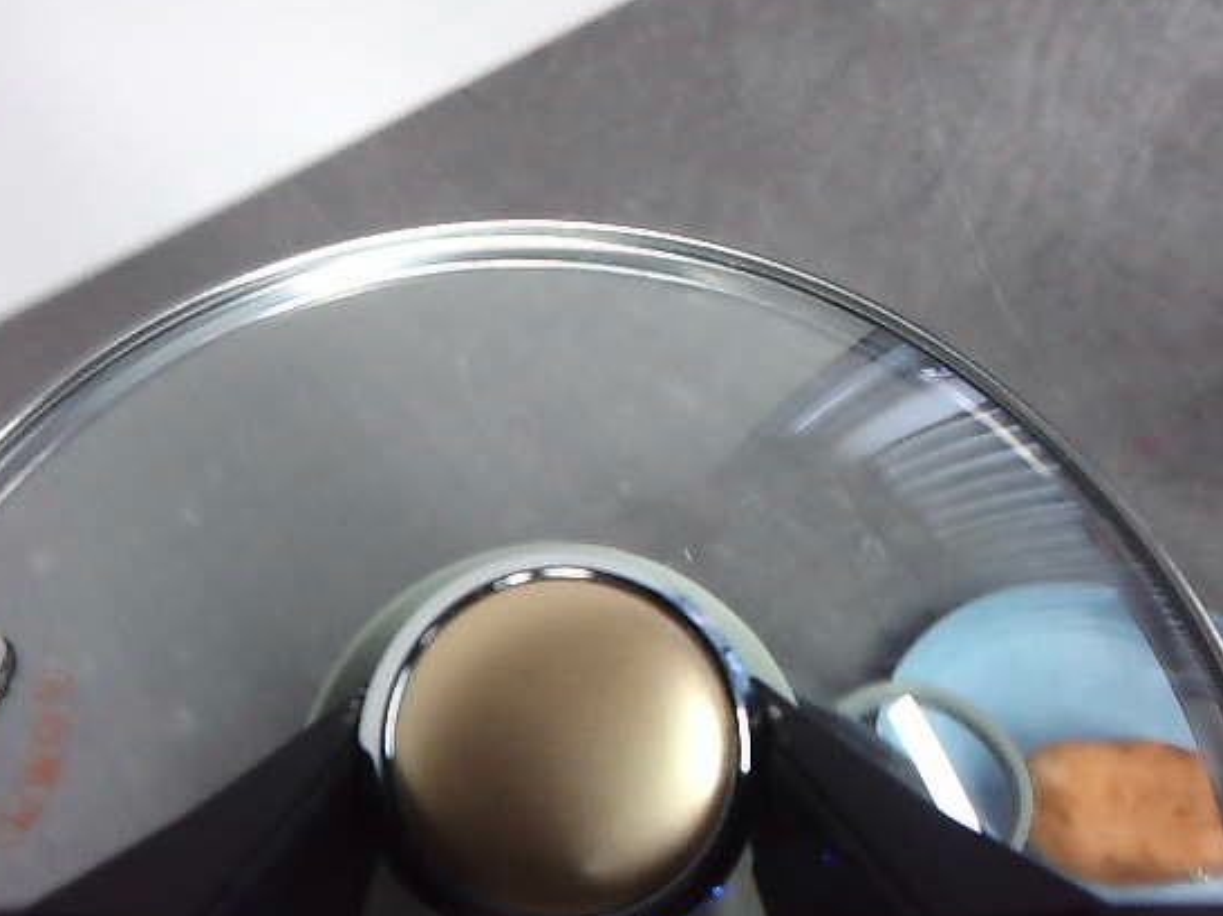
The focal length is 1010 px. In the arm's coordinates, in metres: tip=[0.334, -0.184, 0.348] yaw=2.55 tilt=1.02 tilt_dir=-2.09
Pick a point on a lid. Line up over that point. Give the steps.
Lid: pixel (502, 646)
Going straight down, the gripper lands at: (560, 715)
Error right in the picture ≈ -0.002 m
Error up in the picture ≈ -0.006 m (measured in the arm's xy plane; from this camera angle, the point appears above the landing spot)
Picture right, in the arm's axes = (cos(yaw), sin(yaw)) = (cos(2.55), sin(2.55)) = (-0.830, 0.558)
Picture up, in the arm's axes = (-sin(yaw), cos(yaw)) = (-0.558, -0.830)
Move = error right × picture right + error up × picture up = -0.002 × (-0.830, 0.558) + (-0.006) × (-0.558, -0.830) = (0.005, 0.004) m
Goal = tip + move = (0.334, -0.184) + (0.005, 0.004) = (0.339, -0.180) m
Length of the move = √(0.005² + 0.004²) = 0.006 m
Lined up before the move (within 0.02 m)? 0.006 < 0.02, so yes
